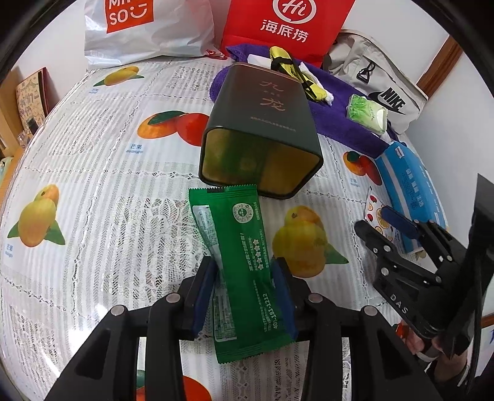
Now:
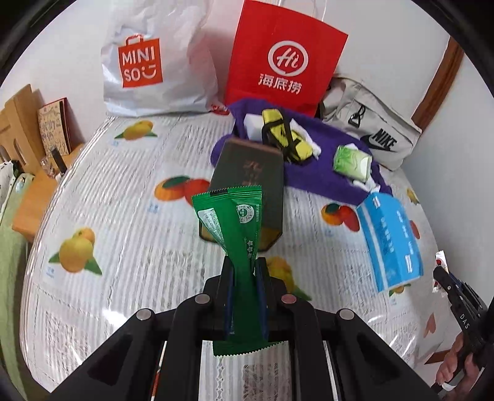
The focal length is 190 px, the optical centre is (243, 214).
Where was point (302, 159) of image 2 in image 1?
[317, 98]
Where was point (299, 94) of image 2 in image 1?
[305, 43]
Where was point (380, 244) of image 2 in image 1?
[407, 197]
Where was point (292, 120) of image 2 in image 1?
[302, 64]
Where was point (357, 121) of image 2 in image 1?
[366, 76]
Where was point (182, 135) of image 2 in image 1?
[173, 75]
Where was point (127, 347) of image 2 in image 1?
on the gripper
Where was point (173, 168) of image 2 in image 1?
[162, 105]
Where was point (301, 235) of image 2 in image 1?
[327, 181]
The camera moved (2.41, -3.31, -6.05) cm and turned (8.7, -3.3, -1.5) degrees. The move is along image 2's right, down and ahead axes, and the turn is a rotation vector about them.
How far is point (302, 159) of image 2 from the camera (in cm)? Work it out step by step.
In image 1: (317, 98)
Lens distortion: too large to triangulate
Depth by eye ≈ 28.8 cm
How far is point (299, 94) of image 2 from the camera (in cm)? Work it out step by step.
In image 1: (305, 43)
Lens distortion: too large to triangulate
Depth by eye ≈ 36.0 cm
